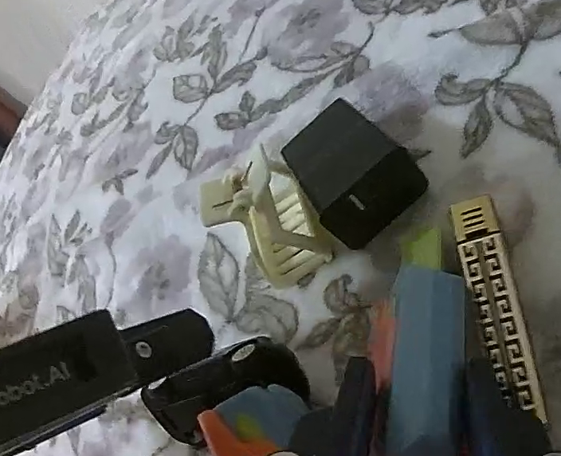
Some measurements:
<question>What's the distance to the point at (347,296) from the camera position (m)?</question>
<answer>It's roughly 0.195 m from the lens.</answer>
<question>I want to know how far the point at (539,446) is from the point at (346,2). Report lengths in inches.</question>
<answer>Around 11.1 in.</answer>
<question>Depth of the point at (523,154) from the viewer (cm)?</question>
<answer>Depth: 17.3 cm.</answer>
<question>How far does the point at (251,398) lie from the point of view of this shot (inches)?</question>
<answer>5.9 in or so.</answer>
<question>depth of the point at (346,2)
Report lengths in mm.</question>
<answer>Maybe 288 mm.</answer>
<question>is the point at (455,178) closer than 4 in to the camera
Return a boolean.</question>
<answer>false</answer>
